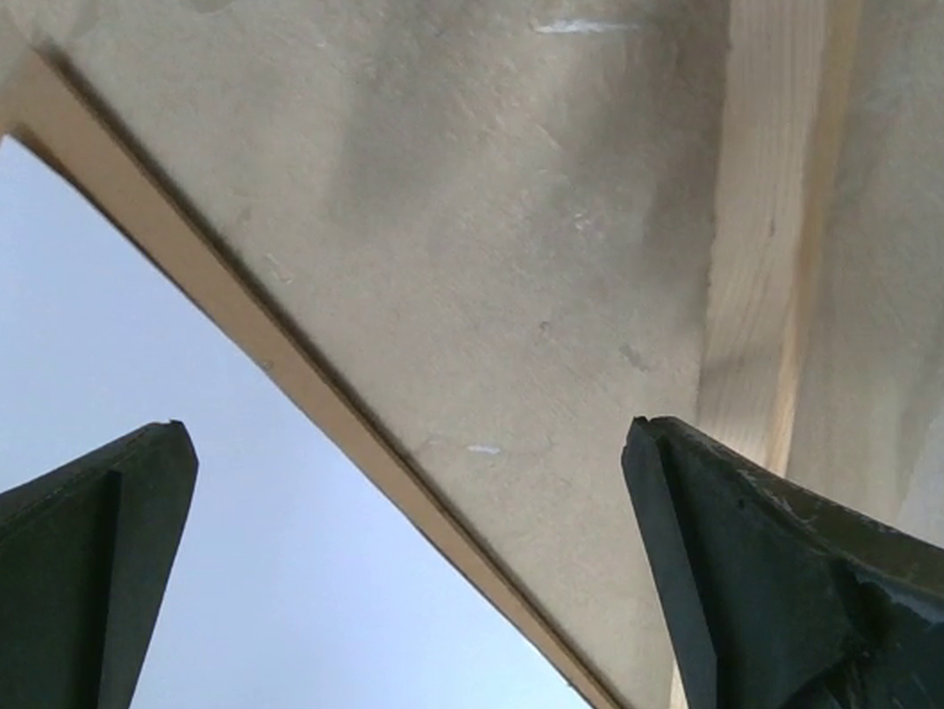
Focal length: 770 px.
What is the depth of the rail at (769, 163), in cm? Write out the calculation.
Actual size ~ 2.1 cm
Edges: (720, 157), (833, 172)
Apparent size = sqrt((833 - 720)**2 + (172 - 157)**2) = 114 px
Distance from the camera = focal length * actual size / apparent size = 770 * 2.1 / 114 = 14.2 cm
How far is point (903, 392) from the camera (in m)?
0.159
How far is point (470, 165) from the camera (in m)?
0.167
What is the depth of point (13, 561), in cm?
8.8
